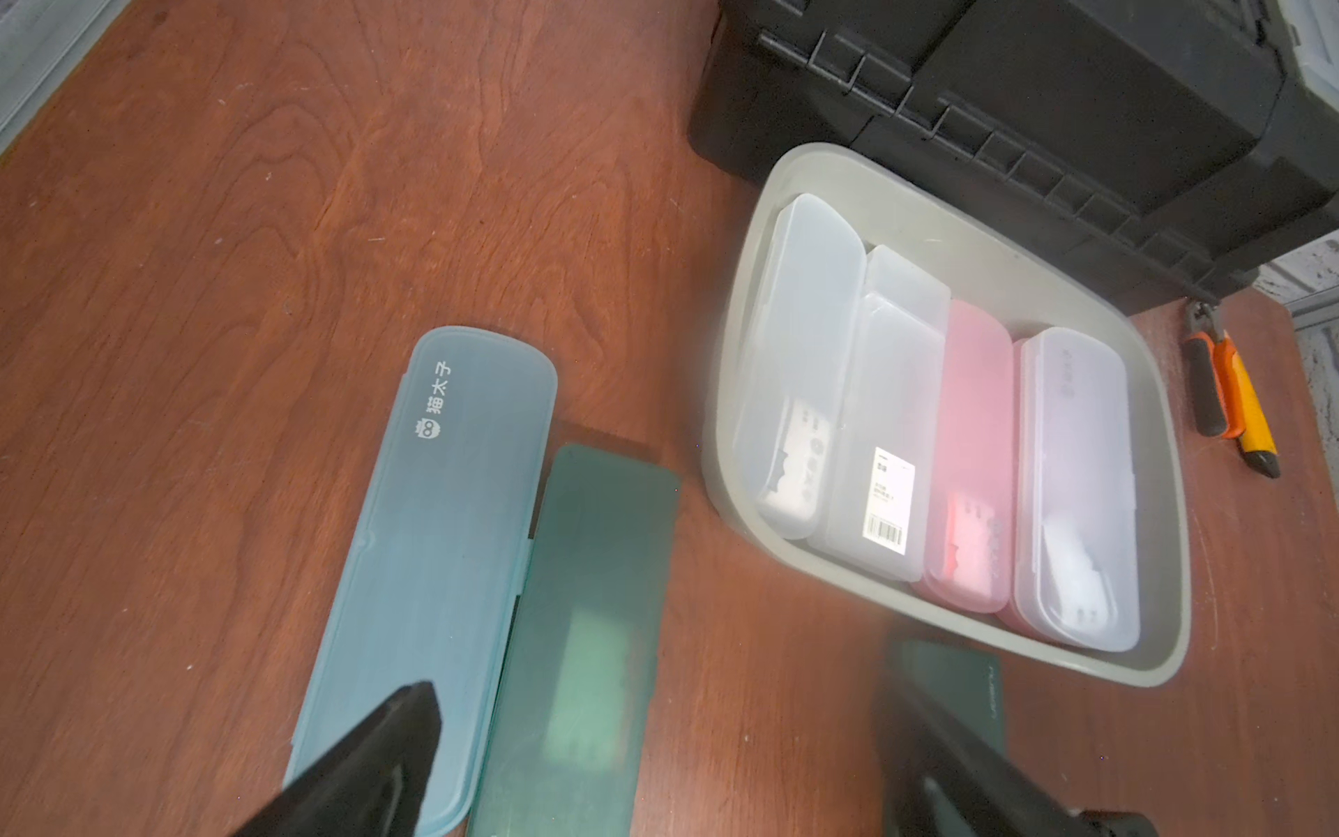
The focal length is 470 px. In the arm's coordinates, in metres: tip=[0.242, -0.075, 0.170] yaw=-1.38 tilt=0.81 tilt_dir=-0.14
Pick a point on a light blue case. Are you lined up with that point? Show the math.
Light blue case: at (448, 507)
Where the gripper would land if lowered vertically: (566, 629)
Error right in the image ~ -0.057 m
Error up in the image ~ 0.053 m
Image right, in the arm's axes = (cos(yaw), sin(yaw)) = (cos(-1.38), sin(-1.38)) = (0.190, -0.982)
Image up, in the arm's axes = (-sin(yaw), cos(yaw)) = (0.982, 0.190)
Move = error right * image right + error up * image up = -0.057 * (0.190, -0.982) + 0.053 * (0.982, 0.190) = (0.041, 0.066) m
Target = tip + move = (0.242, -0.075) + (0.041, 0.066) = (0.283, -0.009) m
Length of the move = sqrt(0.041**2 + 0.066**2) = 0.078 m
Lined up (within 0.02 m)? 0.078 >= 0.02, so no
